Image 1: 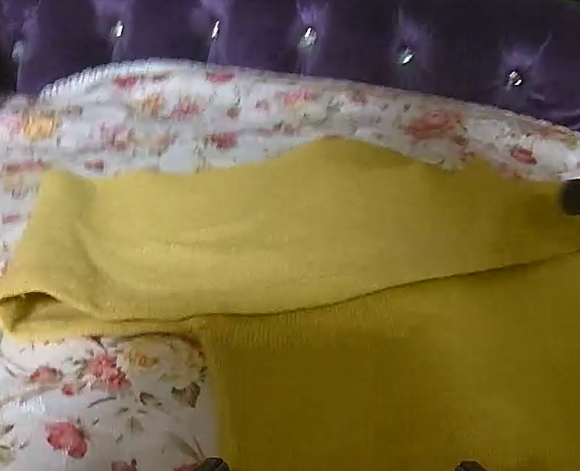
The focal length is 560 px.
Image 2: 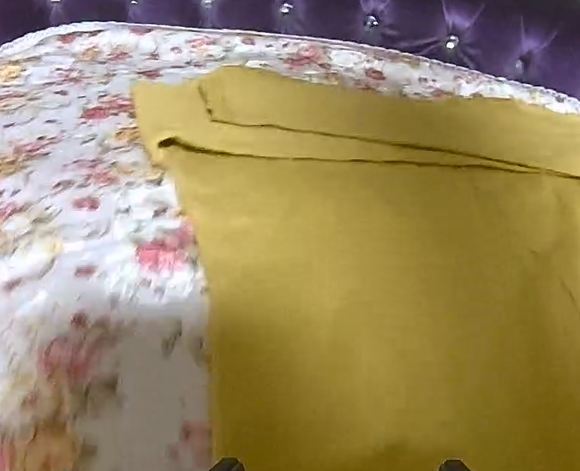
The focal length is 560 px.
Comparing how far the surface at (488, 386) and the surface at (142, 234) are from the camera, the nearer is the surface at (488, 386).
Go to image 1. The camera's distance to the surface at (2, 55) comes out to 50.5 cm.
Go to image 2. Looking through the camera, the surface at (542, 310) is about 26.1 cm away.
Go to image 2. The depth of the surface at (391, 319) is 23.4 cm.
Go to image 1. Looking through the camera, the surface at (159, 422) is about 15.7 cm away.
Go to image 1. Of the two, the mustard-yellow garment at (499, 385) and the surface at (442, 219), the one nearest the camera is the mustard-yellow garment at (499, 385).
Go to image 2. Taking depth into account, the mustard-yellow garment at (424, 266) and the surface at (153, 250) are 13.2 cm apart.
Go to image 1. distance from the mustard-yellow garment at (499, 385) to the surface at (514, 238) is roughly 10.9 cm
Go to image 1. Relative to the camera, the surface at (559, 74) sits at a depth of 43.7 cm.
